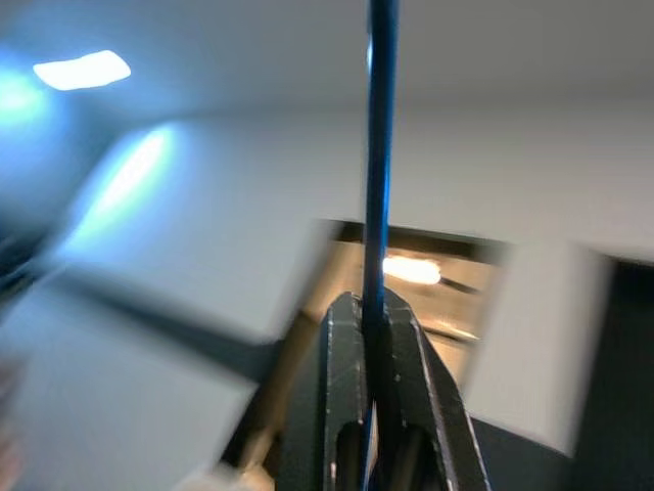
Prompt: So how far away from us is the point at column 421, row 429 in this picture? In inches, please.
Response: Approx. 2.6 in.

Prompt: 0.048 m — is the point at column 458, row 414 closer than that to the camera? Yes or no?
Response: No.

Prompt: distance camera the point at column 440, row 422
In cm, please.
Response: Approx. 6.8 cm.

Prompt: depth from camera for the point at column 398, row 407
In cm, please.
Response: Approx. 7.0 cm.

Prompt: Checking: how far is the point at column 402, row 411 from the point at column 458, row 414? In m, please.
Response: Approx. 0.011 m.

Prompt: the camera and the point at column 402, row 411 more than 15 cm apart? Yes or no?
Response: No.

